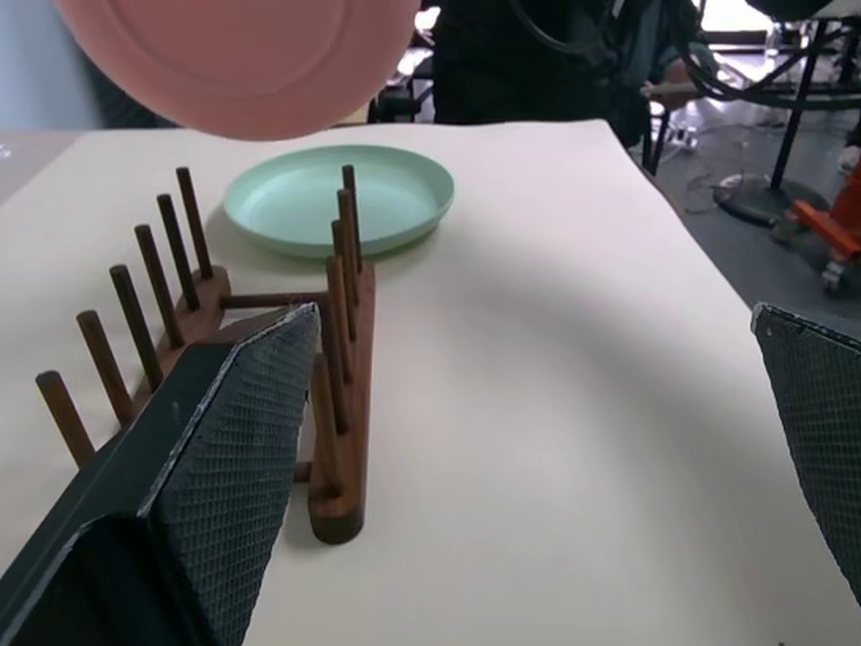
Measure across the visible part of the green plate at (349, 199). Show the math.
Physical size ~ 18.7 cm
Edge pixels: (225, 207), (453, 194)
Size in the image = sqrt((453 - 225)**2 + (207 - 194)**2) = 228 px
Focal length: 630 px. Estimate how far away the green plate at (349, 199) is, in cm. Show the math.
Distance from the camera = focal length * physical size / size in the image = 630 * 18.7 / 228 = 51.7 cm
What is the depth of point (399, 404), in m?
0.349
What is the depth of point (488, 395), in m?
0.357
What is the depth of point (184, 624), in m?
0.062
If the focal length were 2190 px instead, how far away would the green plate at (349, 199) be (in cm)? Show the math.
Distance from the camera = focal length * physical size / size in the image = 2190 * 18.7 / 228 = 179.6 cm
